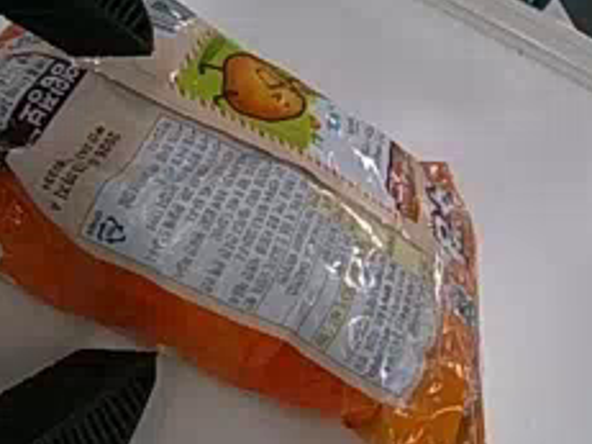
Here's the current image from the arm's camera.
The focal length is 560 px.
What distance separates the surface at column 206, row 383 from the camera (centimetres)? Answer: about 20.4 cm
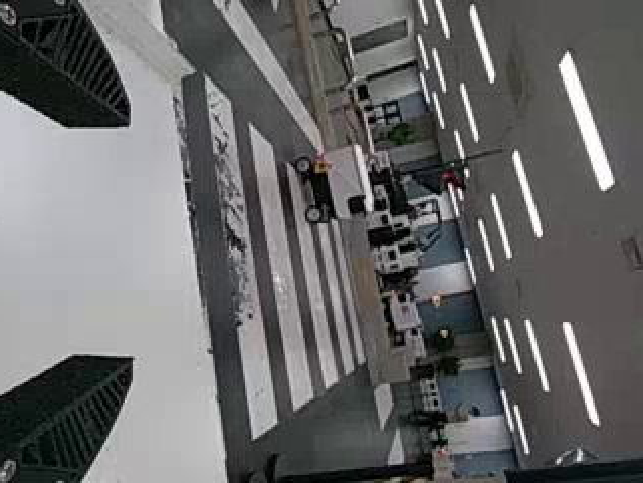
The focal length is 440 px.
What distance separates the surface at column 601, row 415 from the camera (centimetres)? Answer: about 531.4 cm
